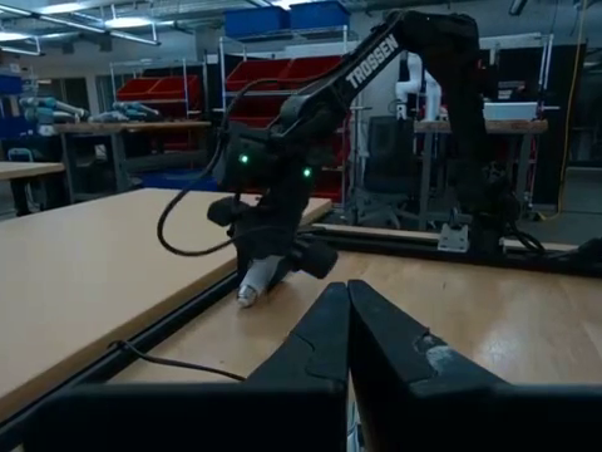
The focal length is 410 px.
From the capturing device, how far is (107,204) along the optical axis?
1219 millimetres

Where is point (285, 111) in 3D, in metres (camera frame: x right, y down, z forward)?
(-0.020, -0.147, 0.521)

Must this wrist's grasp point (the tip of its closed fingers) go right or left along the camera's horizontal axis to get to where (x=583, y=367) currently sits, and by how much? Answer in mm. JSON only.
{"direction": "right", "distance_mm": 280}

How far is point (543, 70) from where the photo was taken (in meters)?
3.364

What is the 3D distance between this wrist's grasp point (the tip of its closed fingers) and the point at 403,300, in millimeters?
485

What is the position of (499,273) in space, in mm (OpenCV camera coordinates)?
(328, 78, 660)

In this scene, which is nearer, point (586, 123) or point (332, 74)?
point (332, 74)

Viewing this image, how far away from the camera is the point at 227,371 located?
42.0 centimetres

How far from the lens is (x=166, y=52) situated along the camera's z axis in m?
5.564

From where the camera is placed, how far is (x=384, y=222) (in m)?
3.744

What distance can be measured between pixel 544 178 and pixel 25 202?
4676 millimetres

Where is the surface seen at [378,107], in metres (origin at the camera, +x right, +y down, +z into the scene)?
(0.705, -1.081, 3.701)

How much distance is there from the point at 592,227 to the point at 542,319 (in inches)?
141.77

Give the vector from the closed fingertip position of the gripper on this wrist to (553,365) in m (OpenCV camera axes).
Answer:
(0.251, 0.126, 0.303)

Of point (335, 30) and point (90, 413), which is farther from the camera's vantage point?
point (335, 30)

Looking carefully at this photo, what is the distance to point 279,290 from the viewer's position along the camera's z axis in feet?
1.996

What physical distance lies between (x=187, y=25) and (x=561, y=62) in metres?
4.467

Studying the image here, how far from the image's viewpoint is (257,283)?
0.562 metres

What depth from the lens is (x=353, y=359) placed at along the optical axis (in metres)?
0.089

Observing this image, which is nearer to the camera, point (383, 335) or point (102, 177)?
point (383, 335)

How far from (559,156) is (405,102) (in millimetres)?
1927

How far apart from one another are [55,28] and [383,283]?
651.0cm

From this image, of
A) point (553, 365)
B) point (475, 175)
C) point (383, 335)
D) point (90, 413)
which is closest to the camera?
point (90, 413)

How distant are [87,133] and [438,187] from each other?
2878 mm

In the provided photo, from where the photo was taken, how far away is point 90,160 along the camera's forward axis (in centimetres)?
359.9

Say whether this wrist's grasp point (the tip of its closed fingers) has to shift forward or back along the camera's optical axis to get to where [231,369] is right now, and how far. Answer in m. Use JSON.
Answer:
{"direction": "forward", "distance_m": 0.310}

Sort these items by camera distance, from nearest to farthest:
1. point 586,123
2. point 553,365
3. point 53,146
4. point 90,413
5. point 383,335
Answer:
point 90,413
point 383,335
point 553,365
point 53,146
point 586,123
